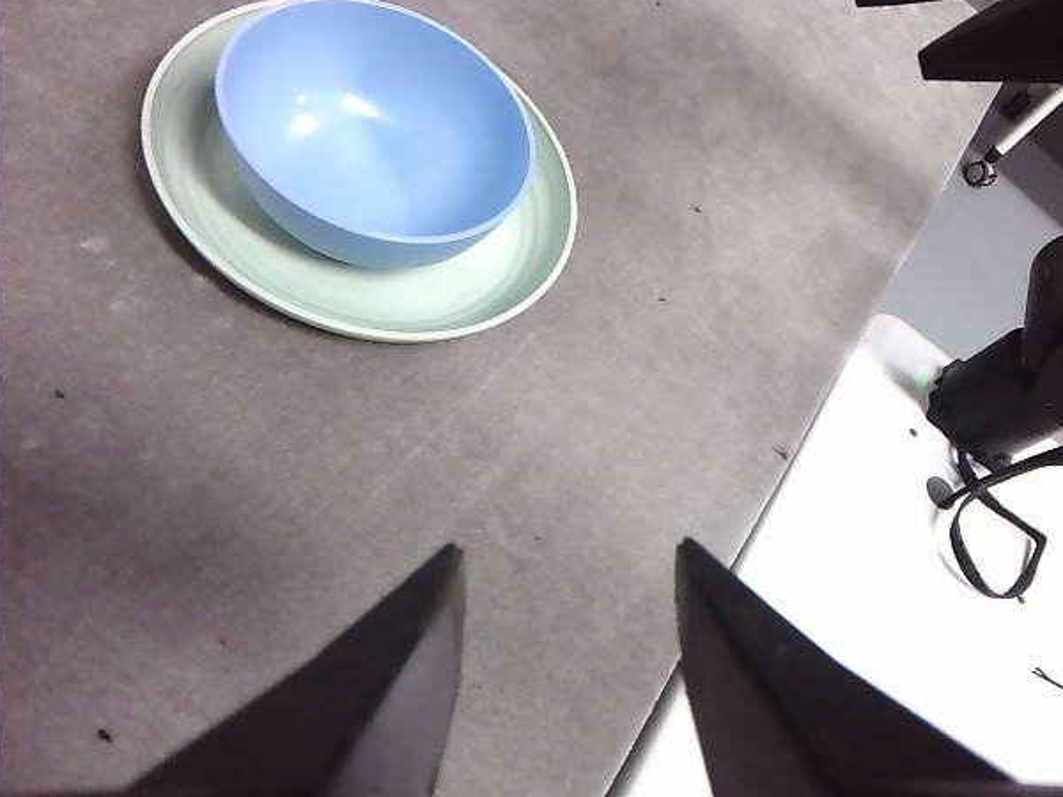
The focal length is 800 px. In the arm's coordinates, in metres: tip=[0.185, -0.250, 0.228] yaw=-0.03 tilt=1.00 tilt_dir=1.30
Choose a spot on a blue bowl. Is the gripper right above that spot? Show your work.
Blue bowl: at (380, 137)
Where the gripper would land: (373, 770)
Error right in the picture ≈ -0.041 m
Error up in the picture ≈ 0.285 m
Picture right, in the arm's axes = (cos(yaw), sin(yaw)) = (cos(-0.03), sin(-0.03)) = (1.000, -0.030)
Picture up, in the arm's axes = (-sin(yaw), cos(yaw)) = (0.030, 1.000)
Move = error right × picture right + error up × picture up = -0.041 × (1.000, -0.030) + 0.285 × (0.030, 1.000) = (-0.032, 0.286) m
Goal = tip + move = (0.185, -0.250) + (-0.032, 0.286) = (0.153, 0.036) m
Distance to move = √((-0.032)² + 0.286²) = 0.288 m
Lined up (within 0.02 m)? 0.288 ≥ 0.02, so no
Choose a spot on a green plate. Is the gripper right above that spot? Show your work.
Green plate: at (475, 291)
Where the gripper would land: (373, 770)
Error right in the picture ≈ 0.018 m
Error up in the picture ≈ 0.212 m
Picture right, in the arm's axes = (cos(yaw), sin(yaw)) = (cos(-0.03), sin(-0.03)) = (1.000, -0.030)
Picture up, in the arm's axes = (-sin(yaw), cos(yaw)) = (0.030, 1.000)
Move = error right × picture right + error up × picture up = 0.018 × (1.000, -0.030) + 0.212 × (0.030, 1.000) = (0.024, 0.211) m
Goal = tip + move = (0.185, -0.250) + (0.024, 0.211) = (0.209, -0.039) m
Distance to move = √(0.024² + 0.211²) = 0.212 m
Lined up (within 0.02 m)? 0.212 ≥ 0.02, so no
